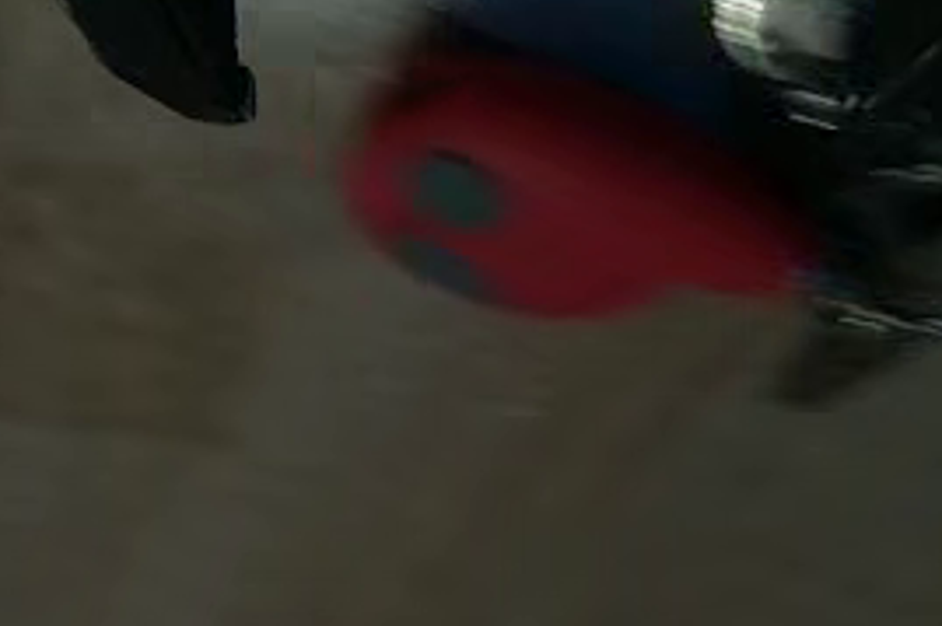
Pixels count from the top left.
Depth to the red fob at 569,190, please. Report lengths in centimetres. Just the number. 15.2
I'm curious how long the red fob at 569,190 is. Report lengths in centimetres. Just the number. 5.1
